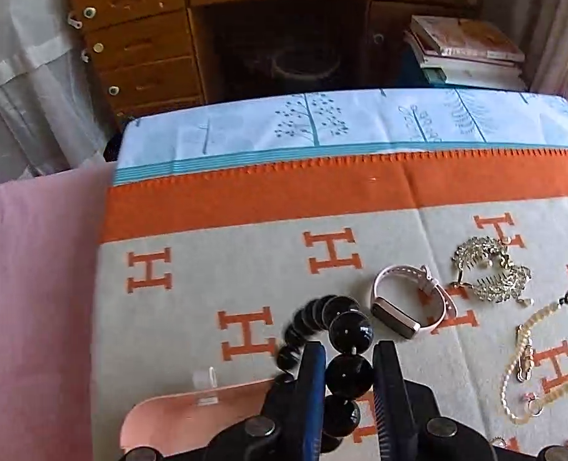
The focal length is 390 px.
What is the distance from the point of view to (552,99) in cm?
47.2

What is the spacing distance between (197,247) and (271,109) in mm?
206

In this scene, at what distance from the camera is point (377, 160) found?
0.40 meters

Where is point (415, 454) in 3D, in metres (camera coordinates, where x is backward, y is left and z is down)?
(-0.067, -0.026, 0.047)

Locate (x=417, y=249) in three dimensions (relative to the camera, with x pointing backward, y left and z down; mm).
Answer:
(-341, -123, 17)

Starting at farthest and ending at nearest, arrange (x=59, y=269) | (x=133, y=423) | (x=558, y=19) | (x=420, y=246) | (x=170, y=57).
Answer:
(x=170, y=57) > (x=558, y=19) > (x=59, y=269) > (x=420, y=246) > (x=133, y=423)

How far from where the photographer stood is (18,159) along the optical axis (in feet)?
3.71

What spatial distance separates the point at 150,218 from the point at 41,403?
0.999 feet

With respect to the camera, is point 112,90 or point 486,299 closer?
point 486,299

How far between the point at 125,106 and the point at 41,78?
32.3 cm

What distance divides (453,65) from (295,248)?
680 millimetres

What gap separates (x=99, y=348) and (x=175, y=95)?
1.01 metres

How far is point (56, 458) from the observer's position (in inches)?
14.21

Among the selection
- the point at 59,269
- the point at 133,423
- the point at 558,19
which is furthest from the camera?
the point at 558,19

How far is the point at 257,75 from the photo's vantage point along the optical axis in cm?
125.3

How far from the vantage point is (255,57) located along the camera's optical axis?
4.149 ft

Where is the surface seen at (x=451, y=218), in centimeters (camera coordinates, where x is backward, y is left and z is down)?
(-35.7, -16.6, -1.4)

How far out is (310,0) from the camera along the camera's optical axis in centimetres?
99.7

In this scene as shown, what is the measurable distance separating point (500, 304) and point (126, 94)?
3.968ft

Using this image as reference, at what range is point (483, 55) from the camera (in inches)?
28.31

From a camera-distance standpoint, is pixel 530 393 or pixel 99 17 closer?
pixel 530 393

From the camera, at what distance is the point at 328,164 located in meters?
0.40

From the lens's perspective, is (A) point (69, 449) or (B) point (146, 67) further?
(B) point (146, 67)
